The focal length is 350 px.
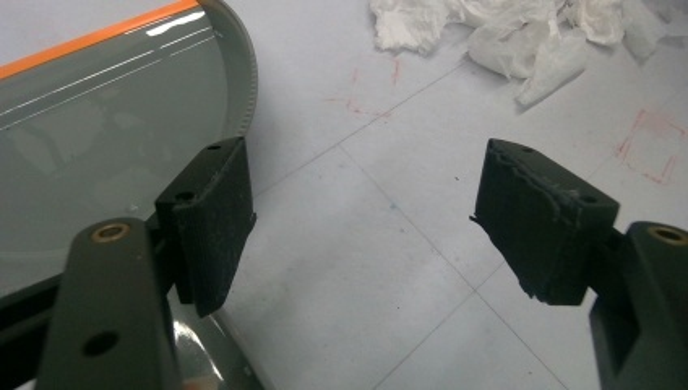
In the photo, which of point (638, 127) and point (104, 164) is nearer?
point (104, 164)

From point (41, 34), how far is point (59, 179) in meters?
0.101

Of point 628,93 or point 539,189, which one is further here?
point 628,93

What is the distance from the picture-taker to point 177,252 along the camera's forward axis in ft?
0.254

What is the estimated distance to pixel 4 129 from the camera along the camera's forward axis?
0.166 metres

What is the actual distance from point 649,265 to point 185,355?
0.129m

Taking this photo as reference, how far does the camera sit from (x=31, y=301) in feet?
0.209

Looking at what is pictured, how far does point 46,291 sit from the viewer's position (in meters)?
0.065

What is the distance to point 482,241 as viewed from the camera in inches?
6.22

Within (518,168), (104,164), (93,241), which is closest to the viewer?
(93,241)

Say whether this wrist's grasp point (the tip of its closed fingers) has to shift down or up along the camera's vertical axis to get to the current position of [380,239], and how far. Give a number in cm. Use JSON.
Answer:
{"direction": "down", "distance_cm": 2.4}

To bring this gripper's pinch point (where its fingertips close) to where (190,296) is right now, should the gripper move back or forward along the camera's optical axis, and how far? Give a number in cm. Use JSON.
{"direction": "back", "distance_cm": 2.6}

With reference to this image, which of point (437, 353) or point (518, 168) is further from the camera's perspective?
point (437, 353)

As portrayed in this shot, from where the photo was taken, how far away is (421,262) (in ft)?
0.499

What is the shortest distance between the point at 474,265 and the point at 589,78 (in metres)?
0.144

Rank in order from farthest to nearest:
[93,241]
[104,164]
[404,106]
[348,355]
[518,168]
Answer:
[404,106] > [104,164] > [348,355] > [518,168] > [93,241]

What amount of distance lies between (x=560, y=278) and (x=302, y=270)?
3.77 inches

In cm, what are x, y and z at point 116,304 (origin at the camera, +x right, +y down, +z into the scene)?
(-3.7, 1.8, 5.6)

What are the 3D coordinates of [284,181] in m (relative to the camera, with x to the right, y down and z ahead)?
(-0.028, -0.007, 0.165)

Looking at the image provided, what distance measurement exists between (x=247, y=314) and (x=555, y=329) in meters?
0.125

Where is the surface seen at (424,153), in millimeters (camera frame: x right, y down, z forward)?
(40, -21, 177)

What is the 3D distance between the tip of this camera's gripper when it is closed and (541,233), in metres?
0.051

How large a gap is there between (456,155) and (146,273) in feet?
0.497

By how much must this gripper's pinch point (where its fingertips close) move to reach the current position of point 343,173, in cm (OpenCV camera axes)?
(-0.5, -0.6, 6.2)

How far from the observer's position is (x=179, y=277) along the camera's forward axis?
0.080m

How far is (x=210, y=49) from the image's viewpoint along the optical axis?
0.198 metres

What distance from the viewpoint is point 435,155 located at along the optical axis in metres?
0.177
